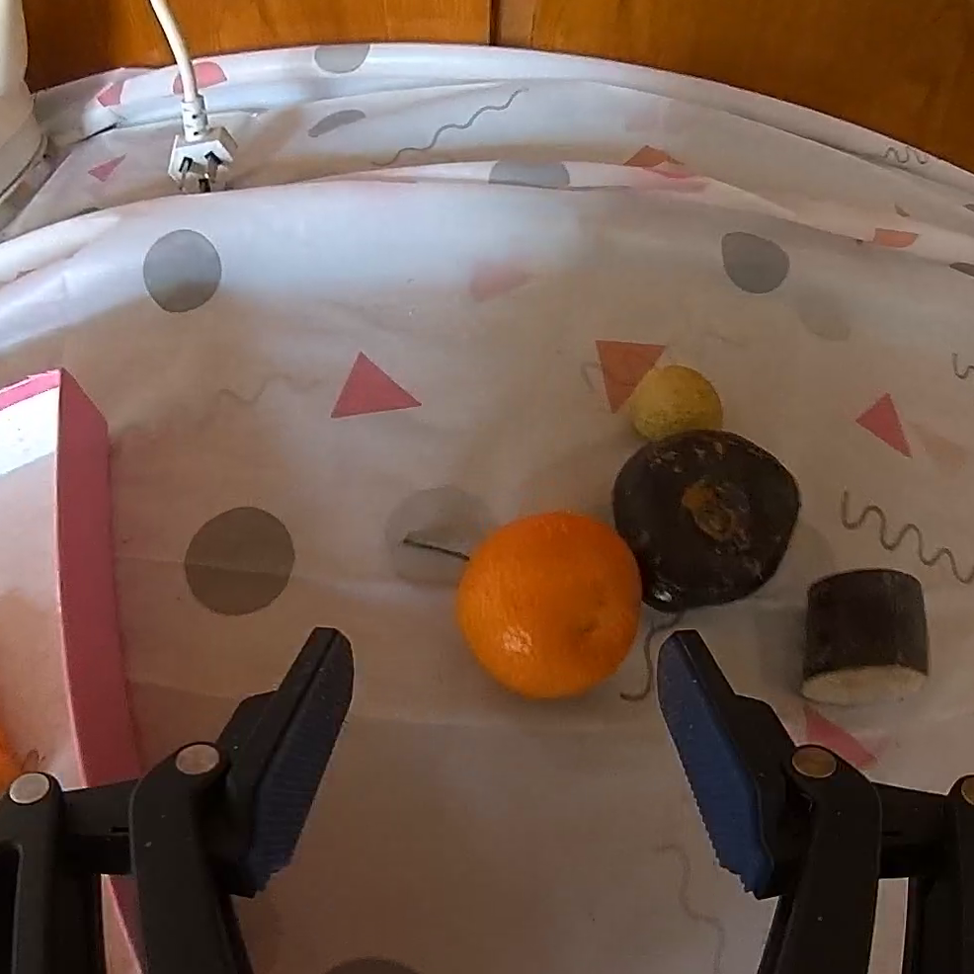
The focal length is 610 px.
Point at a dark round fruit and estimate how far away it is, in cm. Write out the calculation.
Pixel: (702, 506)
Endpoints: (678, 434), (741, 596)
Size in the image = √((741 - 678)² + (596 - 434)²) = 174 px
True size ≈ 4.4 cm
Depth = focal length × true size / size in the image = 610 × 4.4 / 174 = 15.4 cm
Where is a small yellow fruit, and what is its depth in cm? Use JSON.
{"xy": [675, 399], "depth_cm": 16.7}
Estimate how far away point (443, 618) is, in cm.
14.8
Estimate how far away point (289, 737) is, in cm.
7.9
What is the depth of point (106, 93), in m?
0.262
